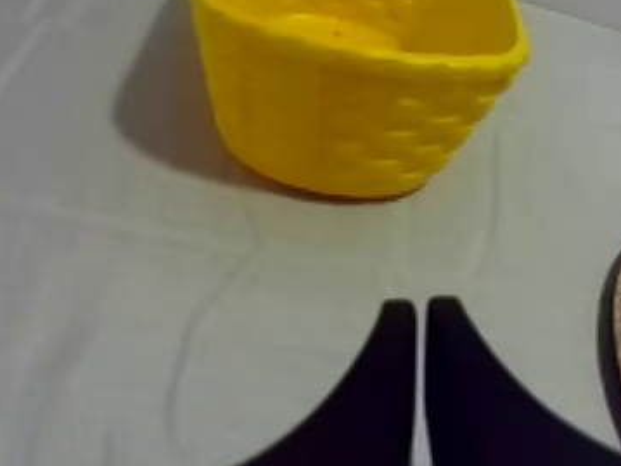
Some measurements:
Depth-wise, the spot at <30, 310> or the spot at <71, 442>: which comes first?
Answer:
The spot at <71, 442>
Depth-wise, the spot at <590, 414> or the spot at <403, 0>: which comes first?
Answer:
The spot at <590, 414>
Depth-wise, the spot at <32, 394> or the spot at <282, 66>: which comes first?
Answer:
The spot at <32, 394>
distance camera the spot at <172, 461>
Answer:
270 millimetres
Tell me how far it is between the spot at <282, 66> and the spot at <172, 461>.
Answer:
190 millimetres
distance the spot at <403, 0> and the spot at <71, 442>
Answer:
402 millimetres
